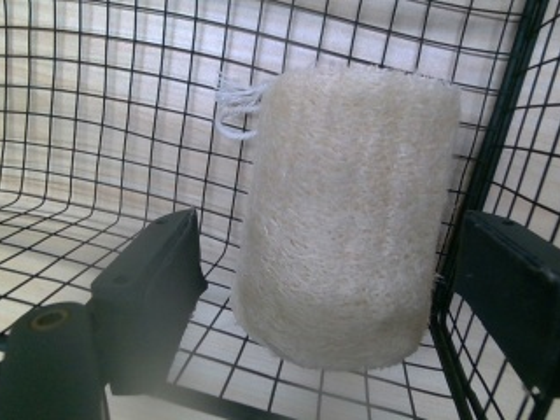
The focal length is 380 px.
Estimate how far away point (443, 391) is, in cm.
17.0
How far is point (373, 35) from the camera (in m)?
0.143
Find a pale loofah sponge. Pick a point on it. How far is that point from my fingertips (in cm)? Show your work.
Where the fingertips would meet: at (325, 231), depth ≈ 11.2 cm
Pale loofah sponge: at (329, 298), depth ≈ 9.9 cm
Forward = object depth − fingertip depth = 9.9 − 11.2 = -1.3 cm
Right of the fingertips ≈ 0.0 cm
Down from the fingertips ≈ 1.7 cm
Distance = √(forward² + right² + down²) = √((-1.3)² + 0.0² + 1.7²) = 2.1 cm
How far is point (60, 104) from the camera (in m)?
0.173
